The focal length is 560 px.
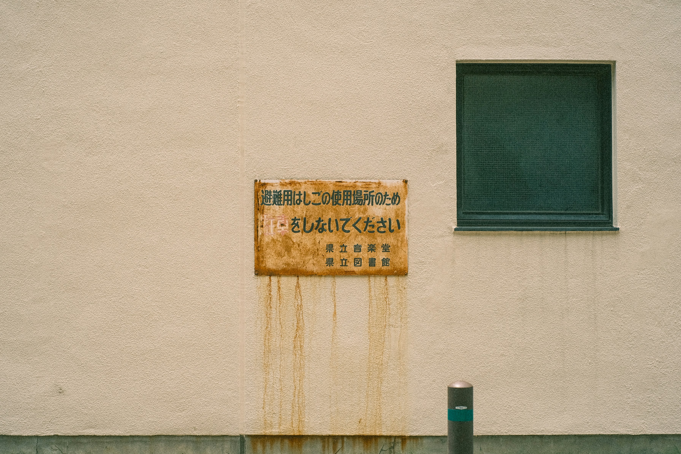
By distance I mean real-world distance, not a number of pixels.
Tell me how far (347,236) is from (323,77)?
1359 mm

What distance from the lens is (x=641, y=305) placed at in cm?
477

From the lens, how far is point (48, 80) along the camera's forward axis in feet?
15.6

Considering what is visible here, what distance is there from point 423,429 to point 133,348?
254 centimetres

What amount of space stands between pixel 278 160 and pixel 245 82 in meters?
0.72

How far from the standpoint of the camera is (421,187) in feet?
15.7

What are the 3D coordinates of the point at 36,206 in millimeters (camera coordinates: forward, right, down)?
(4746, -2582, -177)

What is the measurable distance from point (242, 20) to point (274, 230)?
1.79 m

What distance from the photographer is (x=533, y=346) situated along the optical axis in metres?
4.76

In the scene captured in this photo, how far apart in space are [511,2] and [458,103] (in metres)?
0.95

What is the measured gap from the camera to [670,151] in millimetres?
4797

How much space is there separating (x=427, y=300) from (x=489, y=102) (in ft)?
5.98

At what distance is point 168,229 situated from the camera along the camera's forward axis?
4744 millimetres

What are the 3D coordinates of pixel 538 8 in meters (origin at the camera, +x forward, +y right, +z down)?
(4.78, 1.69, -1.86)

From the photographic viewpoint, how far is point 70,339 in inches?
186

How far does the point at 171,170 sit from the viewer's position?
475cm

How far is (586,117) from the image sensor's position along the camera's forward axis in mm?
4976

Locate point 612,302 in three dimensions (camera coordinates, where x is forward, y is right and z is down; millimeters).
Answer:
(4771, 2292, 636)
